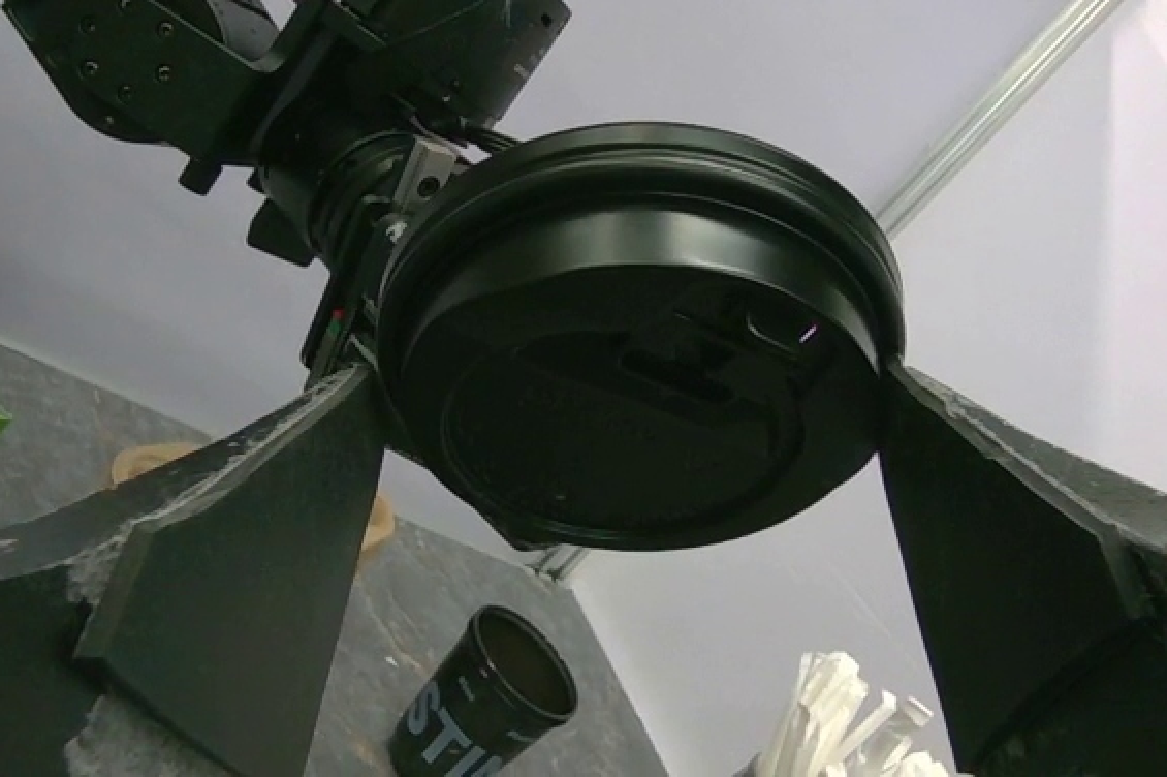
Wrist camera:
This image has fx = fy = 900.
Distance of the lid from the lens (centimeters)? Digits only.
13
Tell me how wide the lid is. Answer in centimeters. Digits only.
8
